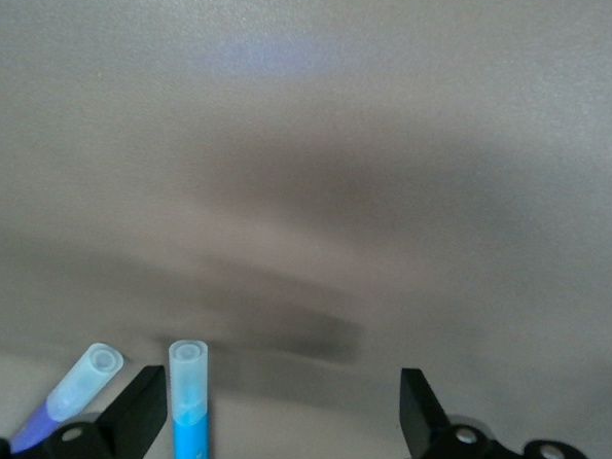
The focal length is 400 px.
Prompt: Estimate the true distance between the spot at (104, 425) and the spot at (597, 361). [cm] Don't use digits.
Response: Nineteen centimetres.

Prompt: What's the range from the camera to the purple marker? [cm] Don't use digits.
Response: Seventeen centimetres.

